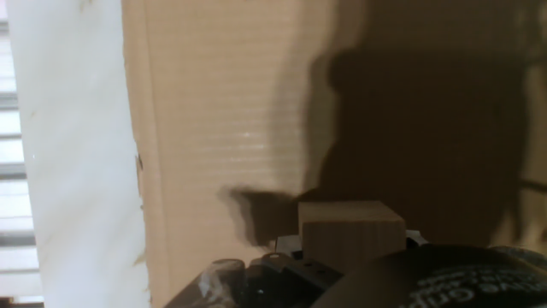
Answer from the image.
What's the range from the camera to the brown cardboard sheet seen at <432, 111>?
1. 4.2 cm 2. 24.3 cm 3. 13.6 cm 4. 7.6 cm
2
